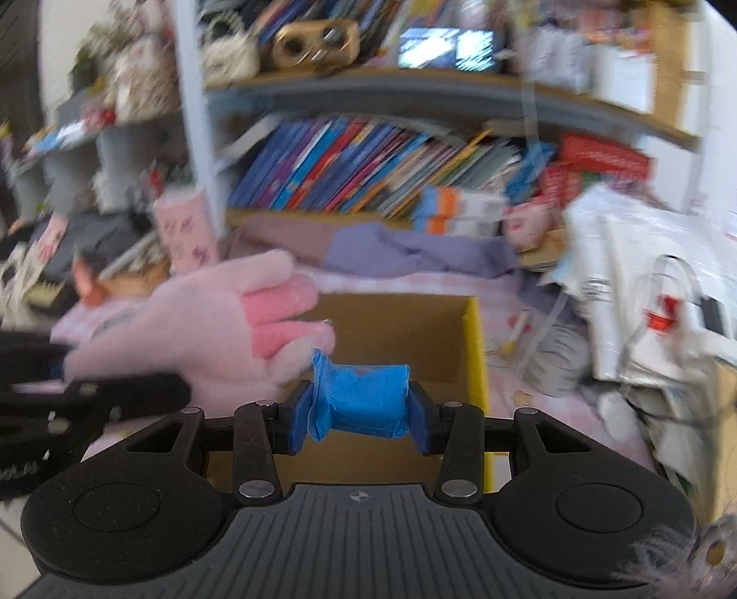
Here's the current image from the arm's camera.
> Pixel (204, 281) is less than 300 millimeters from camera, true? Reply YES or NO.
YES
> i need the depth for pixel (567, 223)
About 394 millimeters.
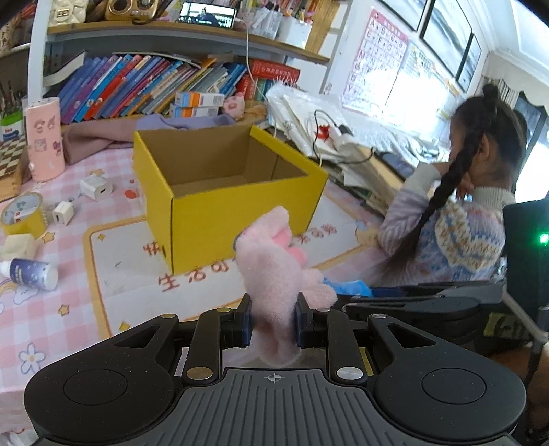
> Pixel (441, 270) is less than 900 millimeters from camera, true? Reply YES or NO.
YES
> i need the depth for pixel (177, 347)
About 86 millimeters.
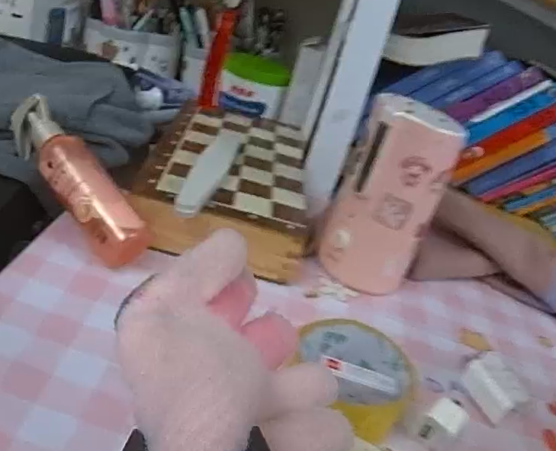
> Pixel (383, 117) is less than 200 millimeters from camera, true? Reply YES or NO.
NO
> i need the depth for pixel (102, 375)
About 319 millimeters.
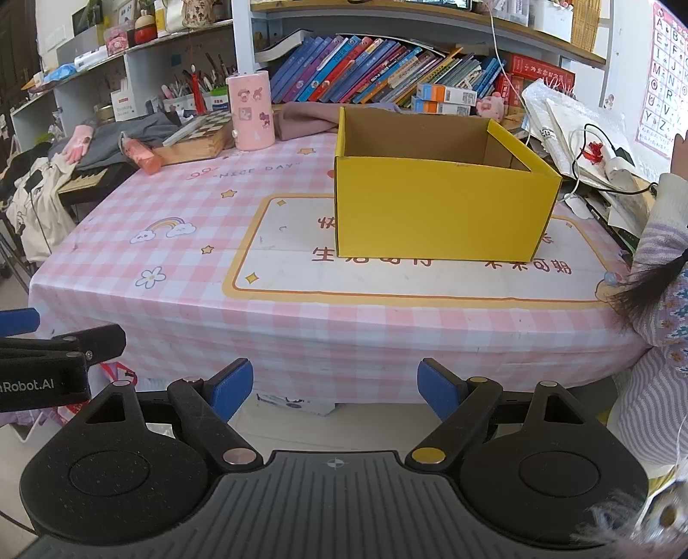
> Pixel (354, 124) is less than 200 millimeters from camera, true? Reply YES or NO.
NO
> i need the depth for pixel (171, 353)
About 355 millimeters.
